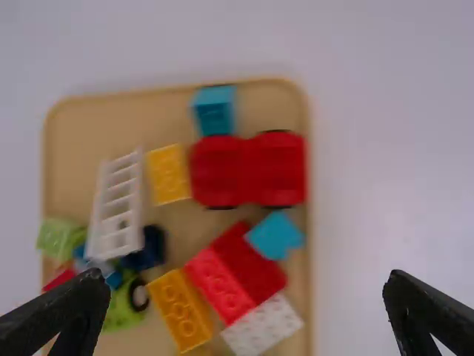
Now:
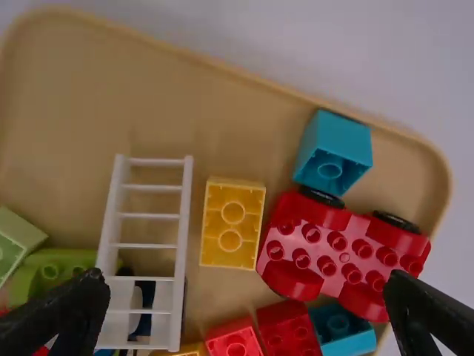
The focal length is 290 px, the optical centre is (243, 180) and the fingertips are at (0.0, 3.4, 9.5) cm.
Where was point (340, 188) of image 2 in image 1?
[228, 126]
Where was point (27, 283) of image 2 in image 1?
[69, 252]
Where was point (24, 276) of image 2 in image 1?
[69, 247]
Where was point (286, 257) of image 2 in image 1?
[208, 181]
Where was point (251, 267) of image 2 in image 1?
[189, 195]
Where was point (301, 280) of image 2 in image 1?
[223, 192]
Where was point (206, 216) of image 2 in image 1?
[151, 175]
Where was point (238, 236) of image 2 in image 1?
[175, 179]
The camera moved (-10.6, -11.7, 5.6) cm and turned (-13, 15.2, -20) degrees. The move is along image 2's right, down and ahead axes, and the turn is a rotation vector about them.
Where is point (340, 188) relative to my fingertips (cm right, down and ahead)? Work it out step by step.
Same point in image 1: (228, 126)
Lens distortion: small
With the camera's turn undone = (228, 126) rotated by (13, -15.2, 20) degrees = (180, 34)
Shift in x = 180 − 340 = -160 px
Pixels from centre = 180 − 243 = -63 px
Depth = (focal length × move right − pixels from centre × move ahead) / shift = (290 × (-10.6) − (-63) × 5.6) / (-160) = (-3074 − (-352.8)) / (-160) = -2721.2 / (-160) = 17.0 cm
Right of the camera = (x − centre x) × depth / focal length = (340 − 243) × 17.0 / 290 = 5.7 cm
Down from the camera = (y − centre y) × depth / focal length = (188 − 180) × 17.0 / 290 = 0.5 cm
Offset = (right, down, depth) − fingertips = (5.7, 0.5, 17.0) − (0.0, 3.4, 9.5) = (5.7, -2.9, 7.5) cm
Would closing now pinch that exact spot? no
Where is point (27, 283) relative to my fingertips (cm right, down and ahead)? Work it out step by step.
Same point in image 1: (69, 252)
Lens distortion: small
With the camera's turn undone = (69, 252) rotated by (13, -15.2, 20) degrees = (-62, 101)
Shift in y = 101 − 283 = -182 px
Pixels from centre = 101 − 180 = -79 px
Depth = (focal length × move down − pixels from centre × move ahead) / shift = (290 × (-11.7) − (-79) × 5.6) / (-182) = (-3393 − (-442.4)) / (-182) = -2950.6 / (-182) = 16.2 cm
Right of the camera ≈ -12.3 cm
Down from the camera ≈ 5.8 cm
Offset = (right, down, depth) − fingertips = (-12.3, 5.8, 16.2) − (0.0, 3.4, 9.5) = (-12.3, 2.4, 6.7) cm
Would closing now pinch that exact spot? no
